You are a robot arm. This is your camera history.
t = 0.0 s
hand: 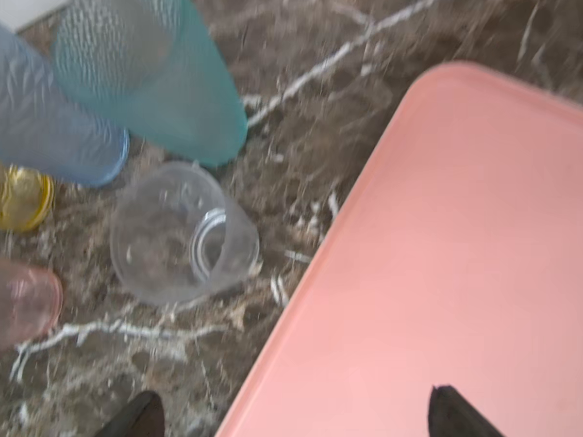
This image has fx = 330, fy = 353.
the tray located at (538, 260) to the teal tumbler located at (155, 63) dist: 247 mm.
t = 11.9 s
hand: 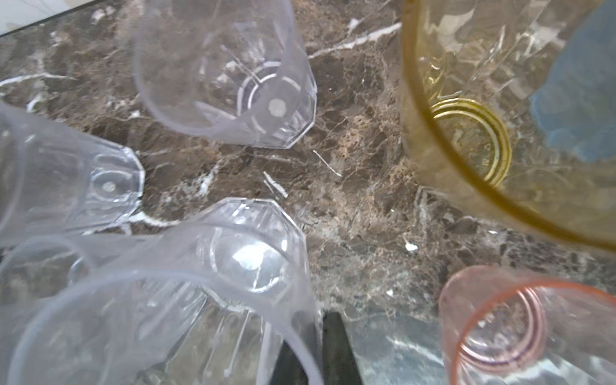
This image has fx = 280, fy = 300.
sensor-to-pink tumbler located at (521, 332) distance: 166 mm.
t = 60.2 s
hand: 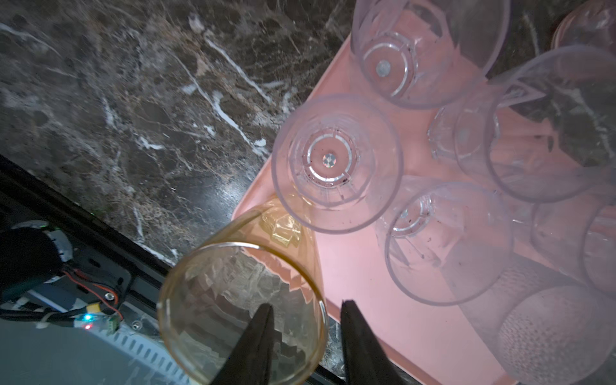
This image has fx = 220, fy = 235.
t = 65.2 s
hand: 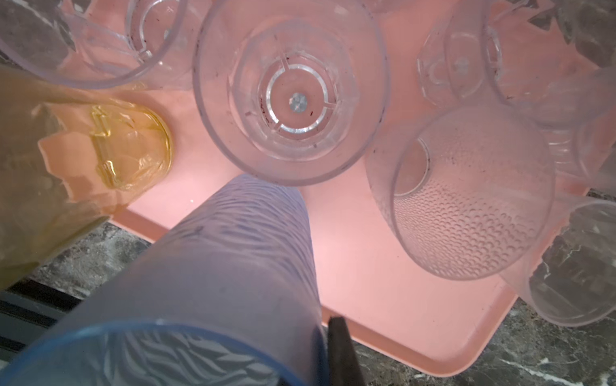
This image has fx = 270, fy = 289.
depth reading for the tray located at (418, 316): 244 mm.
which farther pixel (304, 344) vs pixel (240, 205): Pixel (240, 205).
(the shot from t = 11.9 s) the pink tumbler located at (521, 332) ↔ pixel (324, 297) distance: 119 mm.
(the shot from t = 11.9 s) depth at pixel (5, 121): 166 mm.
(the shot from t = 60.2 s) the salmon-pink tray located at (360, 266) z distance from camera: 247 mm.
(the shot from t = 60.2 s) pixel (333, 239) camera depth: 241 mm.
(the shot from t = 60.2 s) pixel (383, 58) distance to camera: 201 mm.
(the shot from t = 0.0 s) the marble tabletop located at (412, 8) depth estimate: 257 mm.
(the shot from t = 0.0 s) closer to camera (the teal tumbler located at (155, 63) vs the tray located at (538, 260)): The teal tumbler.
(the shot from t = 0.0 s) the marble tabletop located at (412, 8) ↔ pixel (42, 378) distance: 412 mm.
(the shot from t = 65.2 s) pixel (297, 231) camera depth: 133 mm.
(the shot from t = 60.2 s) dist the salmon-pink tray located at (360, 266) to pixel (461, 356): 170 mm.
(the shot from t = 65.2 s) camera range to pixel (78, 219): 115 mm.
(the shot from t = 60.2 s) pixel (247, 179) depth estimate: 235 mm.
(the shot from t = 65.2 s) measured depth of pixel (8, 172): 83 mm.
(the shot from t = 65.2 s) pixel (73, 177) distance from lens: 110 mm.
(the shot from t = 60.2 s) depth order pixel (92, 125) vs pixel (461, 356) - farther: Pixel (461, 356).
